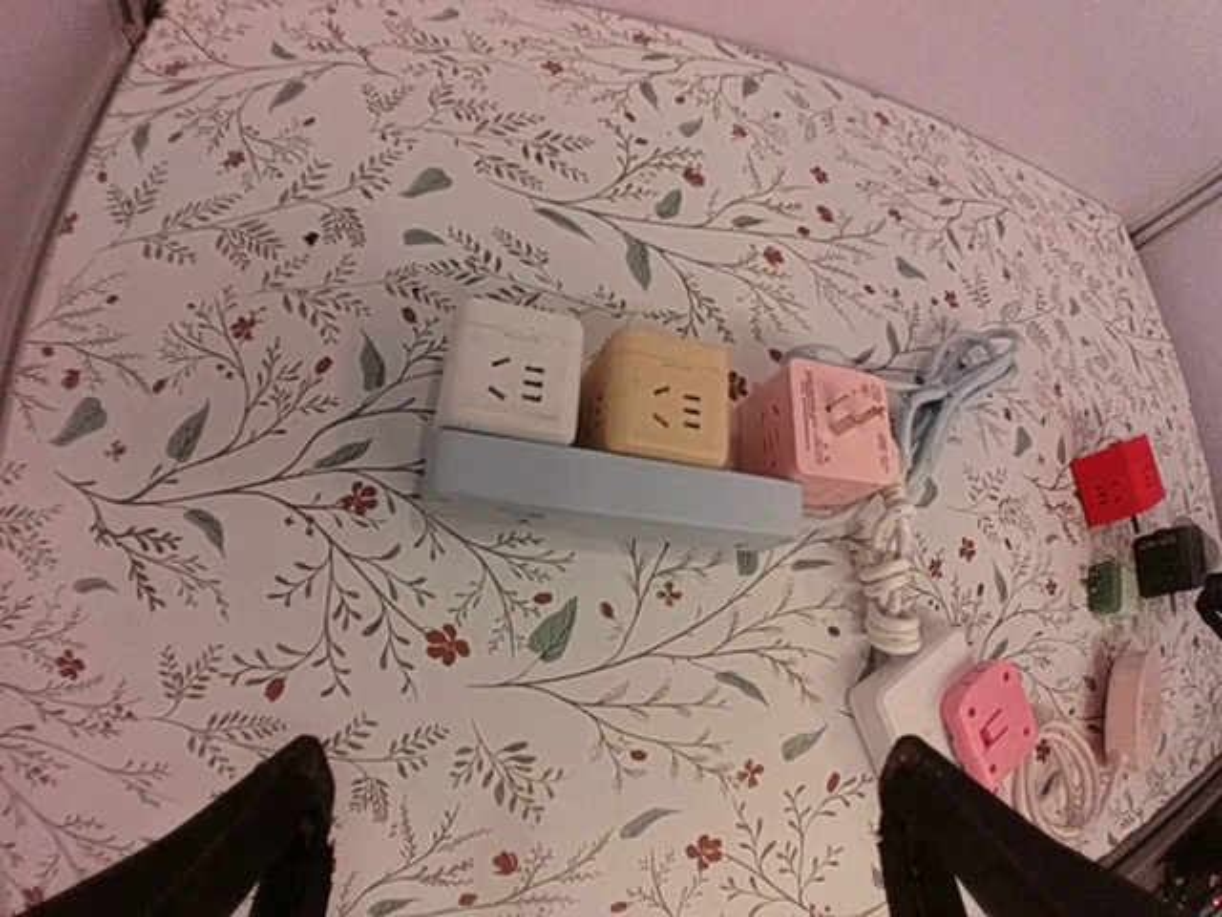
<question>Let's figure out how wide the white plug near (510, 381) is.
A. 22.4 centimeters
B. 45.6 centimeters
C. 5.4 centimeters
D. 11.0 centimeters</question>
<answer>C</answer>
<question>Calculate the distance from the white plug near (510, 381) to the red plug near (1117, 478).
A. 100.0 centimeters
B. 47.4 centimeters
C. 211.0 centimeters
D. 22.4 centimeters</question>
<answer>B</answer>
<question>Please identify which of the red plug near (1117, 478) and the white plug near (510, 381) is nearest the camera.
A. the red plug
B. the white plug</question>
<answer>B</answer>
